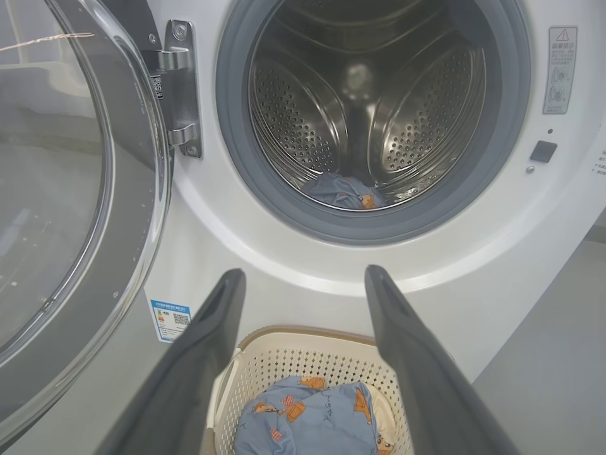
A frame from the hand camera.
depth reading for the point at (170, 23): 29.7 cm.
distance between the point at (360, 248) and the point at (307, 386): 27.1 cm.
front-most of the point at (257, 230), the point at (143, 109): The point at (143, 109).
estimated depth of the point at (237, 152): 37.3 cm.
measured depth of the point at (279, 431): 46.1 cm.
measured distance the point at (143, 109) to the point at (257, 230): 24.9 cm.
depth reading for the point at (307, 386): 53.2 cm.
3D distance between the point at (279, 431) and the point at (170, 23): 54.1 cm.
